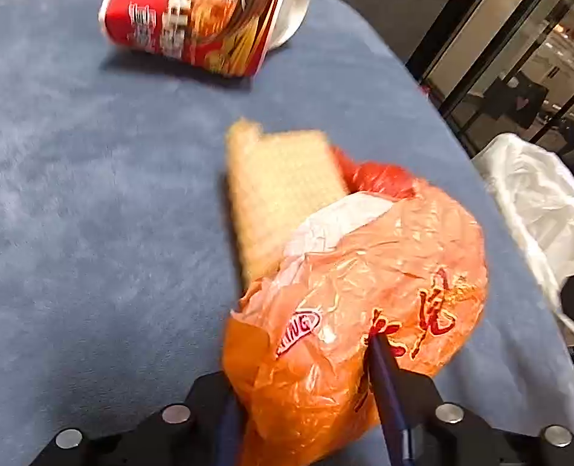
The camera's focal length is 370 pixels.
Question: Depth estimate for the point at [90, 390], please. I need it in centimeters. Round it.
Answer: 12 cm

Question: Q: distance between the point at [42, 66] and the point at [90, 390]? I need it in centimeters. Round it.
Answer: 21 cm

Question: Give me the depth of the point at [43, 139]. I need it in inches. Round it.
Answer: 7 in

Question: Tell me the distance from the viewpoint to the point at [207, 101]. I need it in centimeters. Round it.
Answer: 23 cm

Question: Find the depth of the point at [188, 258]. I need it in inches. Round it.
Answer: 6 in

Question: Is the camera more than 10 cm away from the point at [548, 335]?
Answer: yes

